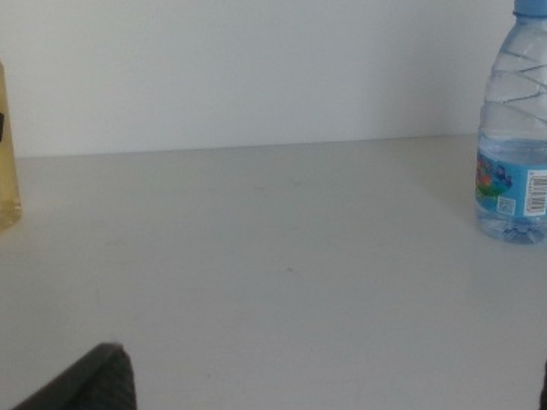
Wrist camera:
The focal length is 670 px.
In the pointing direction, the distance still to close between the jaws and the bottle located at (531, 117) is 12 inches.
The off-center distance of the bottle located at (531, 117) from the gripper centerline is 5 inches right.
